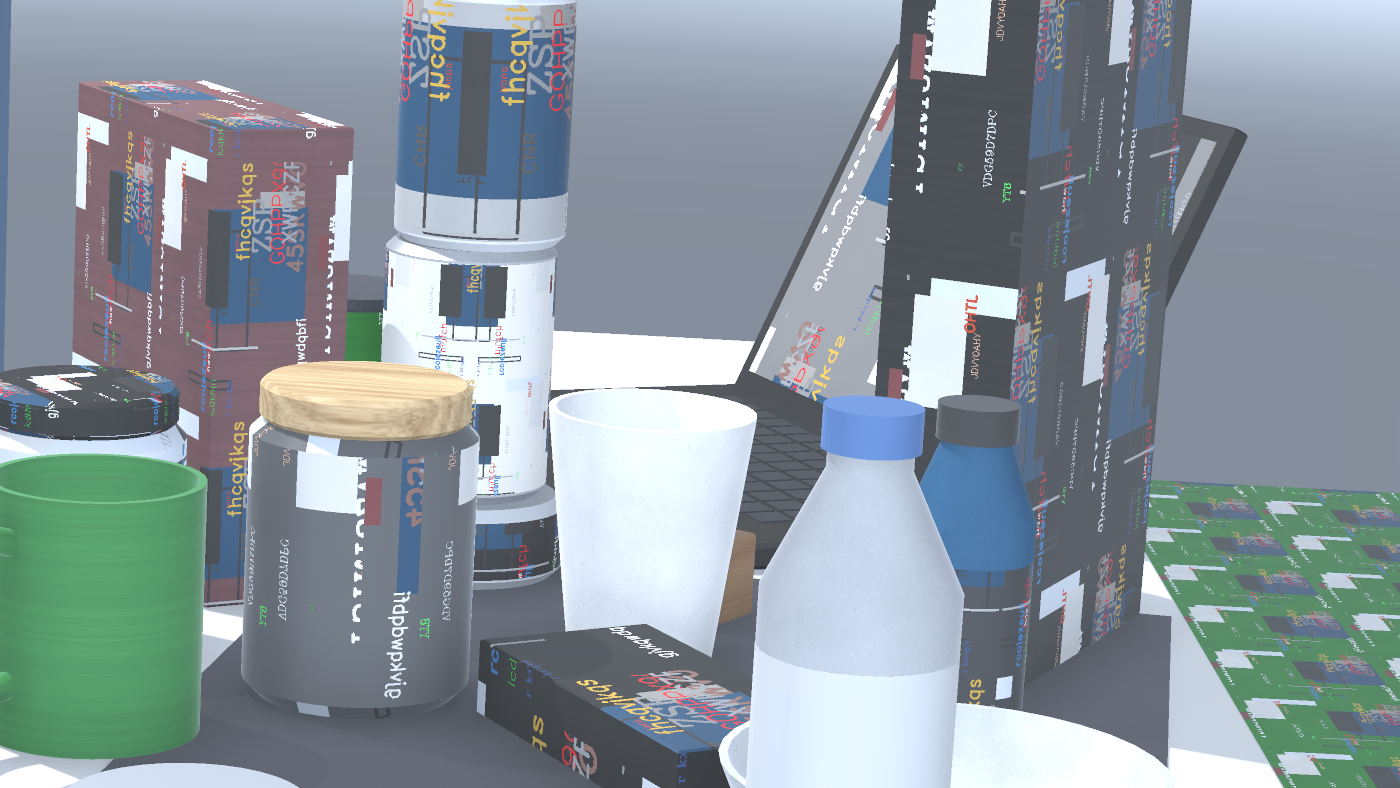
The cup located at <648, 507> lies at roughly 139 centimetres from the camera.
Checking the box located at <616, 703> against the can located at <483, 345>, the farther from the camera turns out to be the can.
The point at <452, 249> lies at roughly 151 centimetres from the camera.
Depth-wise, of the jar located at <360, 539> and the point at <874, 137>, the nearer is the jar located at <360, 539>.
Between the cup located at <648, 507> and the box located at <616, 703>, the distance is 14 centimetres.
